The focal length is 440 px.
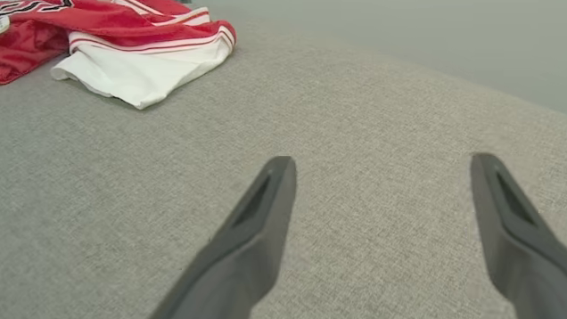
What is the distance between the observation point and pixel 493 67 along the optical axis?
0.631 meters

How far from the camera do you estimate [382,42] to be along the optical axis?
0.744 m

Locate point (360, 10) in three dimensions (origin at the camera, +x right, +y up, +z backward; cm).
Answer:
(13.1, 25.8, -73.6)

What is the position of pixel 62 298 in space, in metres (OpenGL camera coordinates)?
(-0.114, -0.073, -0.256)

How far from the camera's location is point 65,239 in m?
0.301

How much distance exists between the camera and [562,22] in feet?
1.743

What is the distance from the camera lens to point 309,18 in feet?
2.695

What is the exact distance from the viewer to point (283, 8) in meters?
0.845

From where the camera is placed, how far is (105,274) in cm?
26.3

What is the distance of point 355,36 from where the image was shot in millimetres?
772

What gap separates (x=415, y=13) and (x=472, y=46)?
10.6 centimetres

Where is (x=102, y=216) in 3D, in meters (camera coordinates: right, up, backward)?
(-0.114, -0.036, -0.308)

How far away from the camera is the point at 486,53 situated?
2.062 feet
